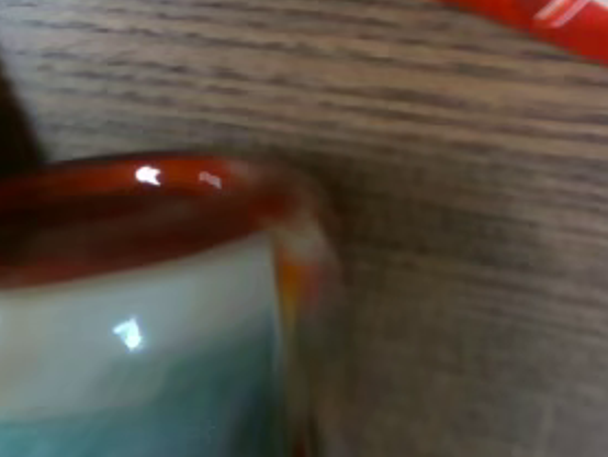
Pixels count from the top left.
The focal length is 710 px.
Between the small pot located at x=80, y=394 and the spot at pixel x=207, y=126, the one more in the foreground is the small pot located at x=80, y=394.
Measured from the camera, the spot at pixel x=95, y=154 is thirteen centimetres away.
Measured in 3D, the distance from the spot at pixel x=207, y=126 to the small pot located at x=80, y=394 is six centimetres.
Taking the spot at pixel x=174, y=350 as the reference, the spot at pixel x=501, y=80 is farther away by four centimetres.
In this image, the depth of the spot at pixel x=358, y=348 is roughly thirteen centimetres.
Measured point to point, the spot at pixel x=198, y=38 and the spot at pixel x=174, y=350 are seven centimetres apart.
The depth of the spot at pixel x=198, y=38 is twelve centimetres.
